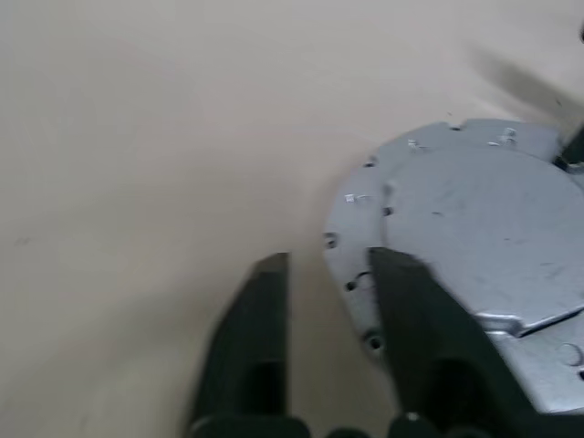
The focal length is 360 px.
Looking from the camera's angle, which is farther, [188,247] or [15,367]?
[188,247]

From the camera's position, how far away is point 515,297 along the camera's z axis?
0.09 metres

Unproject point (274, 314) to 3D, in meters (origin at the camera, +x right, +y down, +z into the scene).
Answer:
(-0.004, 0.019, 0.074)

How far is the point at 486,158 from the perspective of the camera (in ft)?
0.40

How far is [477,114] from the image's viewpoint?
0.19 metres

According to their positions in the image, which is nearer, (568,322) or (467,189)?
(568,322)

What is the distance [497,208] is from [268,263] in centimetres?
7.3

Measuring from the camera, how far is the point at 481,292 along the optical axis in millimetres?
95

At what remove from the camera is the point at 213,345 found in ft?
0.23

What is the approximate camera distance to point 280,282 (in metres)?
0.08

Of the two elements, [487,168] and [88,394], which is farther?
[487,168]

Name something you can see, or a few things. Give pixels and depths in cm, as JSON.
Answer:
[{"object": "housing", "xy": [474, 220], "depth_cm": 10.8}]

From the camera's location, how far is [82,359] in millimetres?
100

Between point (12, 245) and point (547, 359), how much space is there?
6.22 inches

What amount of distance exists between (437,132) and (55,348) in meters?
0.14

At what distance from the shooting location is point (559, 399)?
0.08 m

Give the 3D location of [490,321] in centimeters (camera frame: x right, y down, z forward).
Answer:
(5.1, 2.5, 9.1)

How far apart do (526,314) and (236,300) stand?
0.07 metres
